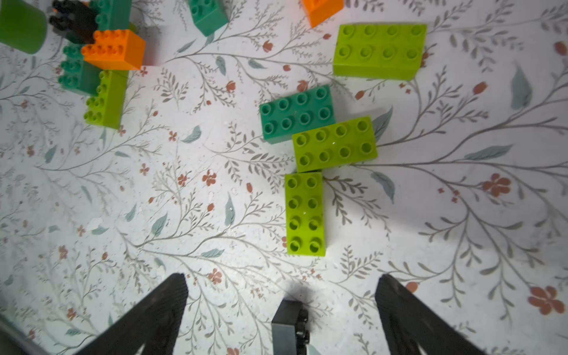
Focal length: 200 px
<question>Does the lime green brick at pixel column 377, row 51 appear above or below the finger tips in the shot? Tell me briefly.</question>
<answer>The lime green brick at pixel column 377, row 51 appears above the finger tips in the shot.</answer>
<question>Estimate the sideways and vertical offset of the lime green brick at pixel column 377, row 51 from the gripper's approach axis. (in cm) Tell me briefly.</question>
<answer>Move the gripper 7.3 cm right and 9.9 cm up.</answer>
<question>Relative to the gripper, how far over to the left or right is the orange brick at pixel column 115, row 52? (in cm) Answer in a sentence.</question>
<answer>Measured sideways from the fingers, the position of the orange brick at pixel column 115, row 52 is 18.1 cm left.</answer>
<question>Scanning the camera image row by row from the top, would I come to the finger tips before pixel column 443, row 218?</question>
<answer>No.</answer>
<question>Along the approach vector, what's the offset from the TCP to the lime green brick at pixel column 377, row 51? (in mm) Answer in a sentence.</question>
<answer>The remaining forward travel before the fingers are even with the lime green brick at pixel column 377, row 51 is 116 mm.</answer>
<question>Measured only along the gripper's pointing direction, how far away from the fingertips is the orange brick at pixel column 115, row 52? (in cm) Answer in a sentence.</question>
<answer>Looking down the gripper's axis, the fingertips are behind the orange brick at pixel column 115, row 52 by 18.1 cm.</answer>
